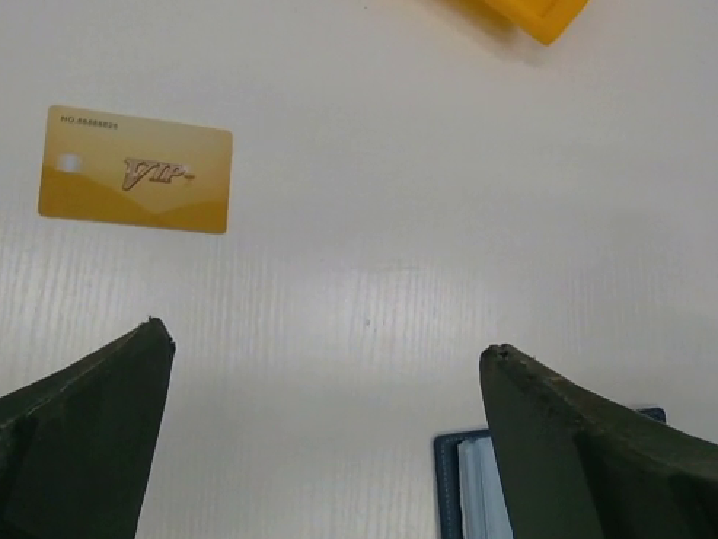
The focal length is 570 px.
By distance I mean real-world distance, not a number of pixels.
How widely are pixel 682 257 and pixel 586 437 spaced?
35.4cm

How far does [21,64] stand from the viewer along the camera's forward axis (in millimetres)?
264

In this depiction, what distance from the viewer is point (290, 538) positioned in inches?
10.77

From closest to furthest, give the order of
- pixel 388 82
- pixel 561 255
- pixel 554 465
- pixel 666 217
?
pixel 554 465
pixel 388 82
pixel 561 255
pixel 666 217

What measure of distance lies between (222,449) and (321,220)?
0.126 metres

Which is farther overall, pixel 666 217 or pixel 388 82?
pixel 666 217

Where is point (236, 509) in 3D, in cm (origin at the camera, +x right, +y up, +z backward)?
(-5.9, -11.5, -26.7)

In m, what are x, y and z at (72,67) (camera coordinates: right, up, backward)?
(-0.138, 0.097, -0.272)

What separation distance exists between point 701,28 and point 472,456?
14.19 inches

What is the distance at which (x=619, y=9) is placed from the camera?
1.317 ft

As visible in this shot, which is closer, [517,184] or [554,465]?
[554,465]

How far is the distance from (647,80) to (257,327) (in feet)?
1.048

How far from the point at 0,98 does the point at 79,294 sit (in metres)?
0.097

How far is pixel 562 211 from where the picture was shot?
35.8 cm

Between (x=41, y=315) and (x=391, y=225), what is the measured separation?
7.04 inches

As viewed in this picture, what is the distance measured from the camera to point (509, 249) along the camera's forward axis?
1.118 ft

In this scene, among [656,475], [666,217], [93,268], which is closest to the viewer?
[656,475]

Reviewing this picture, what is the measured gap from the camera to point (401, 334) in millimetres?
309

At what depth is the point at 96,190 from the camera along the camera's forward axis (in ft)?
0.877

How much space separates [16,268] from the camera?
9.88 inches

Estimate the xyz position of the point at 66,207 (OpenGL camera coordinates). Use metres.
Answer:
(-0.136, 0.029, -0.262)

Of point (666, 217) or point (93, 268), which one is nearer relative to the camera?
point (93, 268)

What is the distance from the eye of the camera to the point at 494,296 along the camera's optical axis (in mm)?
332
